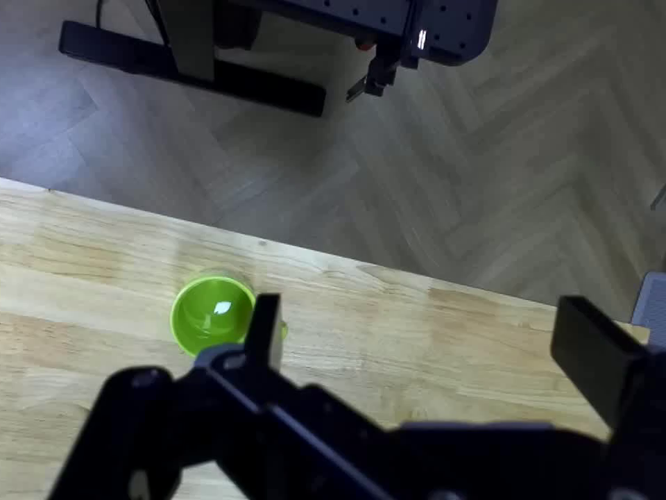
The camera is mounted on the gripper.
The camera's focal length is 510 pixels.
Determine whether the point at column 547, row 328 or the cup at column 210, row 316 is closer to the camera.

the cup at column 210, row 316

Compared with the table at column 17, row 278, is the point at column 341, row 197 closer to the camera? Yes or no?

no

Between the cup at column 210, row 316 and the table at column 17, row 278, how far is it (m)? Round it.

0.20 m

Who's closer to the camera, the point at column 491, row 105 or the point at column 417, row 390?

the point at column 417, row 390

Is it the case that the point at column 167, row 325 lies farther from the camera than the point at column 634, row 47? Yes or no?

no

